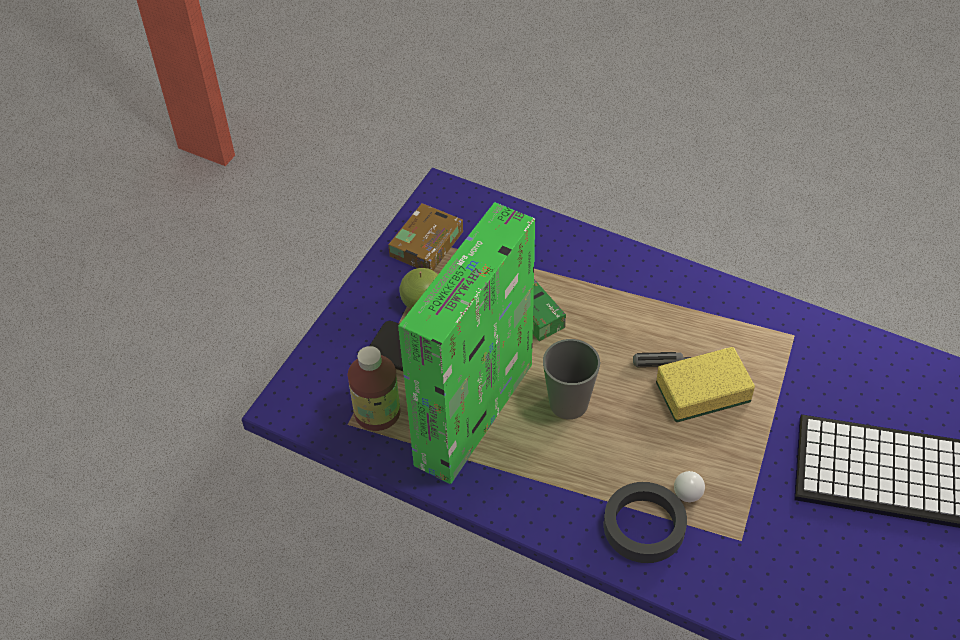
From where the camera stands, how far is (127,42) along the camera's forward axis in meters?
3.50

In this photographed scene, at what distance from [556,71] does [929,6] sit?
3.518 feet

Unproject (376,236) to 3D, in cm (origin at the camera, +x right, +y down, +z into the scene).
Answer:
(-24.7, -19.9, 303.4)

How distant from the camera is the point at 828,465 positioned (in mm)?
1663

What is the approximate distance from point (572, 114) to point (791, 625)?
1966mm

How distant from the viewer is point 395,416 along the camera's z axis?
5.671 feet

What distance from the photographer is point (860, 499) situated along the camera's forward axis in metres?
1.63

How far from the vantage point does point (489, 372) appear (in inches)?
64.34

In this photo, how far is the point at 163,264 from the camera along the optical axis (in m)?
2.99

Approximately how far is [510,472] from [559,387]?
132 mm

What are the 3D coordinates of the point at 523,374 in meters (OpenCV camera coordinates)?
(0.061, 0.076, 1.774)

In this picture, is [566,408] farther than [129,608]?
No

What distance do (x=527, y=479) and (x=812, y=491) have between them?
1.208 feet

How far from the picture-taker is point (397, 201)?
310.5cm

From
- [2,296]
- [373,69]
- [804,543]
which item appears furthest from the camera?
[373,69]

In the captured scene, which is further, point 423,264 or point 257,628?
point 257,628

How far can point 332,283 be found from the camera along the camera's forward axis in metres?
2.95
